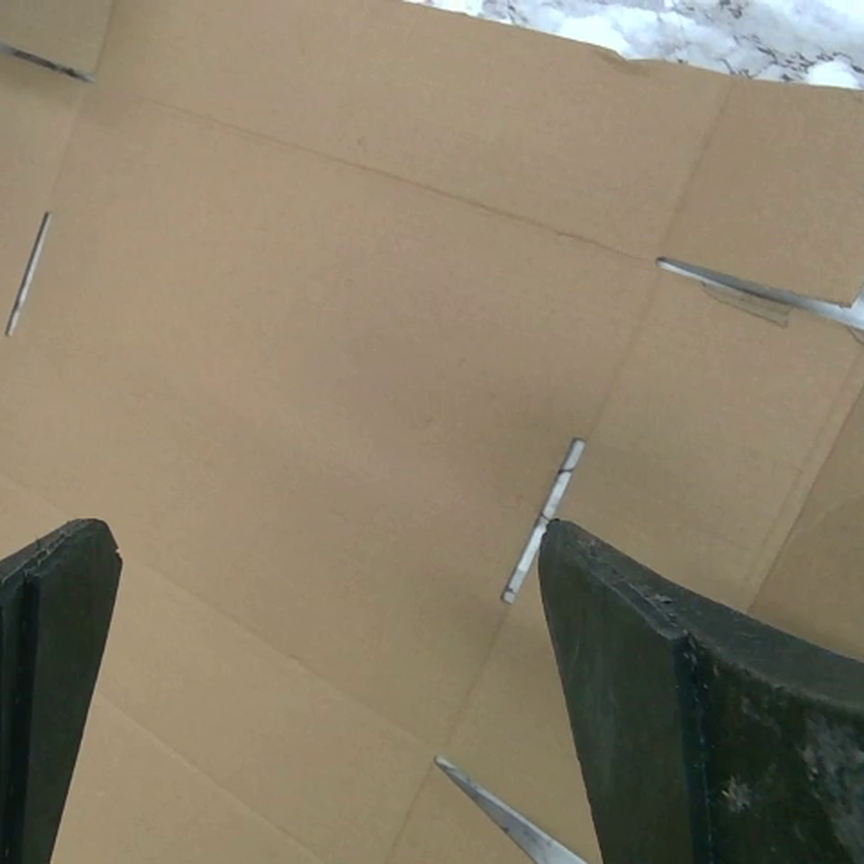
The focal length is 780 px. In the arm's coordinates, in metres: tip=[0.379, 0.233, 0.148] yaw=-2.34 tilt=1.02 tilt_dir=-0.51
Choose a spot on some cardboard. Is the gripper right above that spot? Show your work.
Cardboard: pixel (249, 279)
Spot straight below the gripper: (491, 524)
Offset right in the picture ~ -0.095 m
Offset up in the picture ~ 0.098 m
Picture right, in the arm's axes = (cos(yaw), sin(yaw)) = (cos(-2.34), sin(-2.34)) = (-0.696, -0.718)
Picture up, in the arm's axes = (-sin(yaw), cos(yaw)) = (0.718, -0.696)
Move = offset right * picture right + offset up * picture up = -0.095 * (-0.696, -0.718) + 0.098 * (0.718, -0.696) = (0.136, 0.000) m
New position = tip + move = (0.379, 0.233) + (0.136, 0.000) = (0.515, 0.233) m
Length of the move = sqrt(0.136**2 + 0.000**2) = 0.136 m
Lined up (within 0.02 m)? 0.136 >= 0.02, so no
